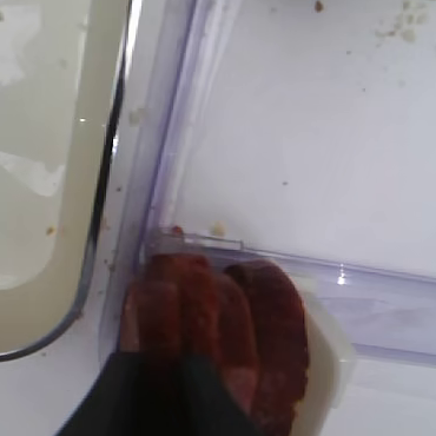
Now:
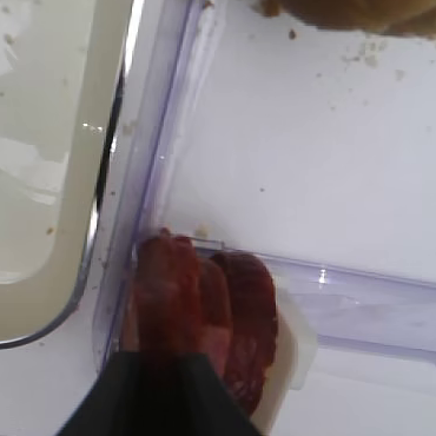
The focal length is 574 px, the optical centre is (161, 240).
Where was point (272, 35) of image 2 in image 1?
[296, 8]
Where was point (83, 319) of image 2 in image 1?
[88, 328]
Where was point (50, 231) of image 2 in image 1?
[50, 231]
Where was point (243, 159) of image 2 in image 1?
[263, 149]
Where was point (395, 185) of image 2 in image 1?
[434, 176]
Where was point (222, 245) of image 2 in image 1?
[240, 245]
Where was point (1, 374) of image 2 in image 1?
[1, 387]
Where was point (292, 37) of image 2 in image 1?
[319, 9]
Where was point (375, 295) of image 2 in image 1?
[411, 298]
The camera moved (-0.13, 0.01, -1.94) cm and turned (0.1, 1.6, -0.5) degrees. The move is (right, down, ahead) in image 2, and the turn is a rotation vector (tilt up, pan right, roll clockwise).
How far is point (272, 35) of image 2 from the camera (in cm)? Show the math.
In image 1: (296, 8)
Lens distortion: small
With the camera's turn undone = (296, 8) rotated by (-0.1, -1.6, 0.5) degrees = (281, 12)
Disparity in y = 12 - 35 = -23 px
Pixels from centre = 12 - 240 = -228 px
Depth = (focal length · move down - pixels from centre · move ahead) / disparity = (574 · 0.01 - (-228) · (-1.94)) / (-23) = (5.74 - 442.32) / (-23) = -436.58 / (-23) = 19.0 cm
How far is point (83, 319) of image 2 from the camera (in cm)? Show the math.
In image 1: (88, 328)
Lens distortion: small
With the camera's turn undone = (88, 328) rotated by (-0.1, -1.6, 0.5) degrees = (71, 329)
Disparity in x = 71 - 83 = -12 px
Pixels from centre = 71 - 161 = -90 px
Depth = (focal length · move right - pixels from centre · move ahead) / disparity = (574 · (-0.13) - (-90) · (-1.94)) / (-12) = (-74.62 - 174.6) / (-12) = -249.22 / (-12) = 20.8 cm
